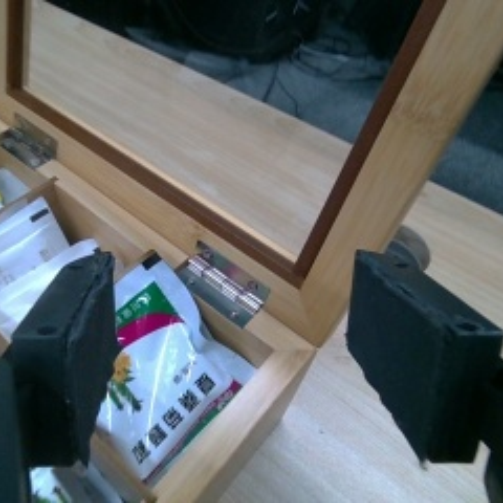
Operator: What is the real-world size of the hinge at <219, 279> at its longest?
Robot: 4cm.
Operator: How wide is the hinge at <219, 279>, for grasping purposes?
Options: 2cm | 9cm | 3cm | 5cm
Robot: 2cm
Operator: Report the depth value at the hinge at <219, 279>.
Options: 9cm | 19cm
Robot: 19cm
